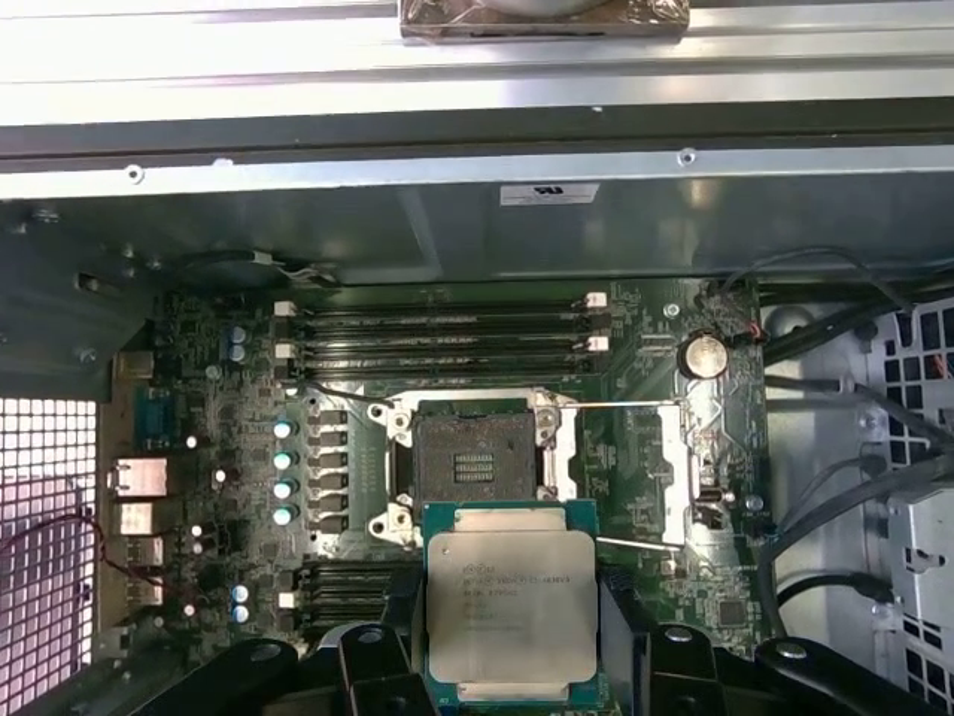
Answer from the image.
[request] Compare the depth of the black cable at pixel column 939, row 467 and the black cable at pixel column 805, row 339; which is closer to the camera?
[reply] The black cable at pixel column 939, row 467.
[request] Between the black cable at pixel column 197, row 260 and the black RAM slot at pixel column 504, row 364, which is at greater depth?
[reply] The black RAM slot.
